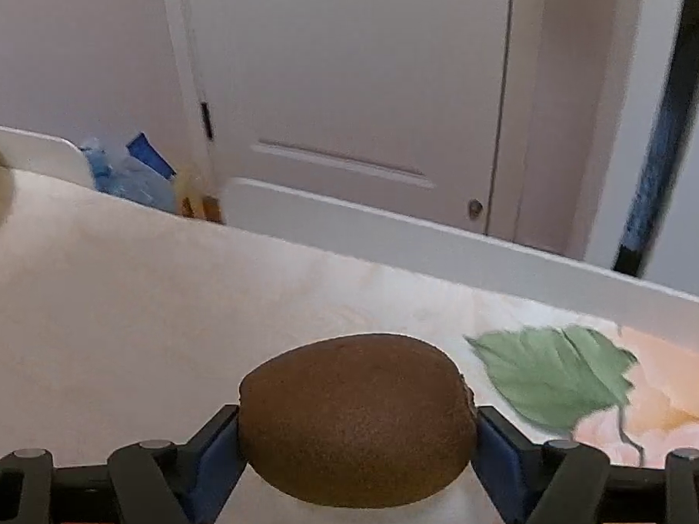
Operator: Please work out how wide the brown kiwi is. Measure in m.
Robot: 0.054 meters
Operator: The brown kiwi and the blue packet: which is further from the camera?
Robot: the blue packet
